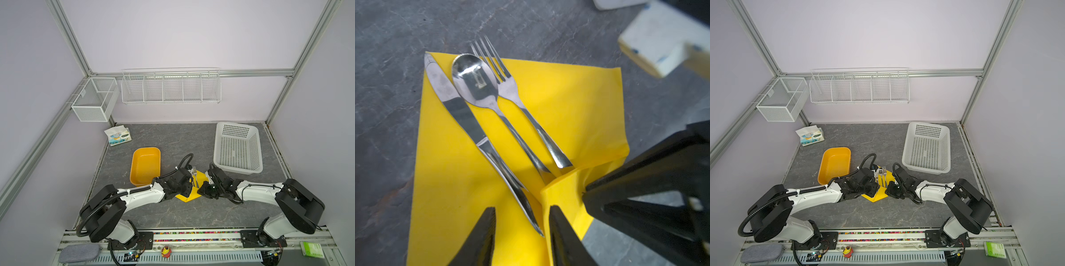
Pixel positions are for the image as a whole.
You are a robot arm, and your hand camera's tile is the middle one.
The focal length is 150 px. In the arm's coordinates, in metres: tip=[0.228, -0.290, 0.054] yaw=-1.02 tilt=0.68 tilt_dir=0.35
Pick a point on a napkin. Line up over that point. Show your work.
Napkin: at (569, 103)
Spot straight below the gripper: (511, 202)
Error right in the image: about 0.059 m
Error up in the image: about 0.087 m
Image right, in the arm's axes = (cos(yaw), sin(yaw)) = (cos(-1.02), sin(-1.02)) = (0.523, -0.852)
Image up, in the arm's axes = (-sin(yaw), cos(yaw)) = (0.852, 0.523)
Move = error right * image right + error up * image up = 0.059 * (0.523, -0.852) + 0.087 * (0.852, 0.523) = (0.105, -0.005) m
Goal = tip + move = (0.228, -0.290) + (0.105, -0.005) = (0.333, -0.295) m
Distance to move = sqrt(0.105^2 + (-0.005)^2) = 0.105 m
Already lined up (within 0.02 m)? 0.105 >= 0.02, so no
